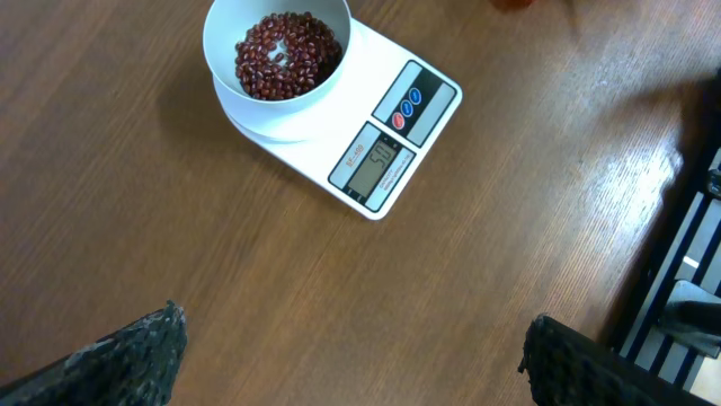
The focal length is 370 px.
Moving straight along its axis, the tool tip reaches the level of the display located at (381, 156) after 0.252 meters.
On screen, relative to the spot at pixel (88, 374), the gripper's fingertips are higher.
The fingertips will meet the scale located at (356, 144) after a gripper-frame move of 0.004 meters to the left, 0.028 meters down and 0.256 meters forward.
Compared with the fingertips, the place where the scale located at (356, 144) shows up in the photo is higher.
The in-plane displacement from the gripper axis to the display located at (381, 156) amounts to 0.019 meters to the right and 0.038 meters down.
